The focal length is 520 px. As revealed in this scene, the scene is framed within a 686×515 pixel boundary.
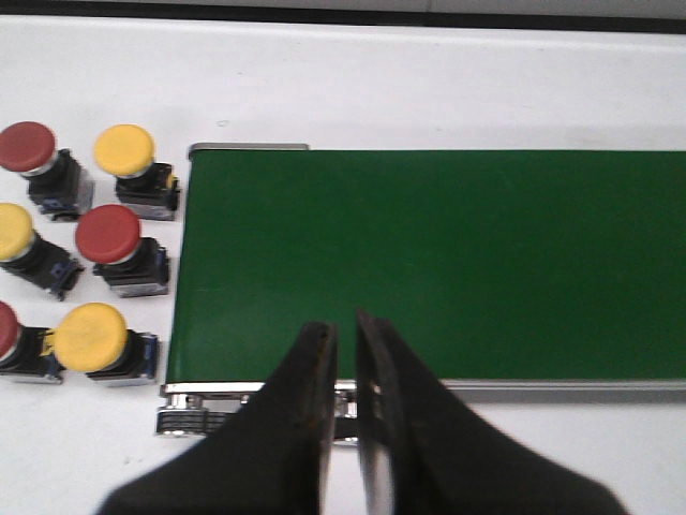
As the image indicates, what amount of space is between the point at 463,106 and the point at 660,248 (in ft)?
0.654

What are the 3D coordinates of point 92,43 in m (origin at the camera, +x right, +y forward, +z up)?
(-0.225, 0.474, 0.170)

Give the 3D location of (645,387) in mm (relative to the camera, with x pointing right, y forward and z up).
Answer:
(170, 298, -87)

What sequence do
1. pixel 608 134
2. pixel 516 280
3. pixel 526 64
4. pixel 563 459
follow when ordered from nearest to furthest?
pixel 516 280
pixel 563 459
pixel 608 134
pixel 526 64

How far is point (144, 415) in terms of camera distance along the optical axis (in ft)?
1.111

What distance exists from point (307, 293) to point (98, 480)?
173mm

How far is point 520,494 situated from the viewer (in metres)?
0.055

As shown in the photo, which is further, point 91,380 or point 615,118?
point 615,118

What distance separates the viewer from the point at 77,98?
17.57 inches

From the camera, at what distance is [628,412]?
13.78 inches

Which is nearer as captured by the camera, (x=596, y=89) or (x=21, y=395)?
(x=21, y=395)

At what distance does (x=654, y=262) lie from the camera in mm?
320

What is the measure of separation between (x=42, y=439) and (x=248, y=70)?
0.322 metres

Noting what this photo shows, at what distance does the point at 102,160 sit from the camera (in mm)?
332

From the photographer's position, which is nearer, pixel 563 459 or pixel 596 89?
pixel 563 459

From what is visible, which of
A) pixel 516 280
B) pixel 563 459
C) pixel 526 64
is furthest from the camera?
pixel 526 64

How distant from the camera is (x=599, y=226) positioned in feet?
1.081

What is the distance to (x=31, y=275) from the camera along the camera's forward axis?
1.100ft

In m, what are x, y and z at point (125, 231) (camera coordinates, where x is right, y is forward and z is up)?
(-0.128, 0.311, 0.001)

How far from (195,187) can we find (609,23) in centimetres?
41.9

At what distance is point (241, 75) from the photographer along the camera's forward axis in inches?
18.28

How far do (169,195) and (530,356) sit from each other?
0.260 m

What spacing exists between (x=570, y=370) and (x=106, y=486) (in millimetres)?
281
